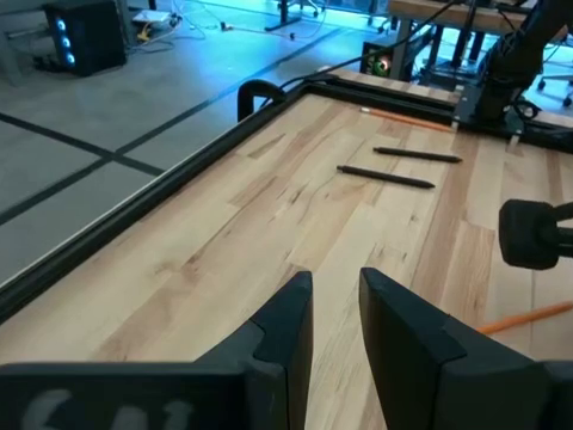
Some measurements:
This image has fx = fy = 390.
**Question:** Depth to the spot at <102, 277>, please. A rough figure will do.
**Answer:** 40 centimeters

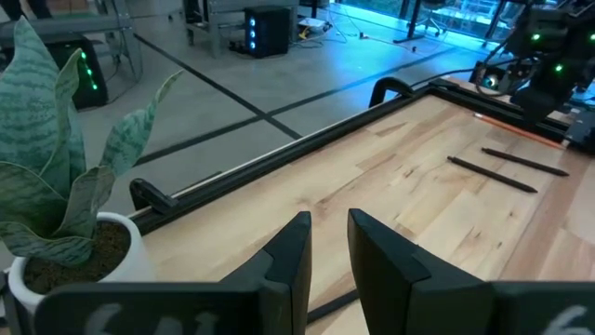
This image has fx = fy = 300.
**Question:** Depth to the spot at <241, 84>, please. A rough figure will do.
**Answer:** 285 centimeters

